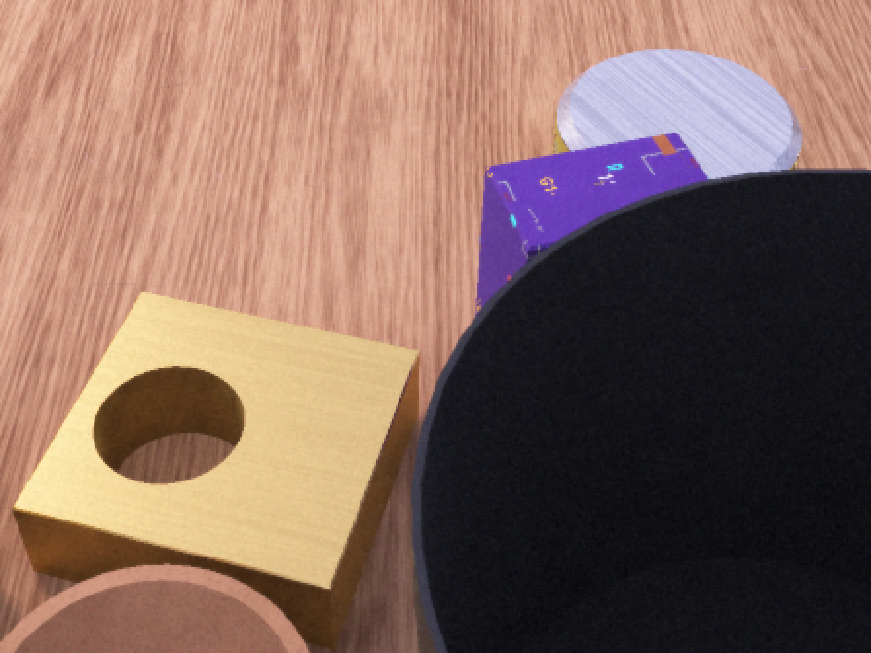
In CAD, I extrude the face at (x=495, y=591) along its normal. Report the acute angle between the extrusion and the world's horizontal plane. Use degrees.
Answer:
8 degrees
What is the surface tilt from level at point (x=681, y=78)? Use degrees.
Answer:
0 degrees
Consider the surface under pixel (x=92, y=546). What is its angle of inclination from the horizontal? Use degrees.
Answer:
90 degrees
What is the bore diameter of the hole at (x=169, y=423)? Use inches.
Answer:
1.7 inches
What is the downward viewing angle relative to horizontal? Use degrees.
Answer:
46 degrees
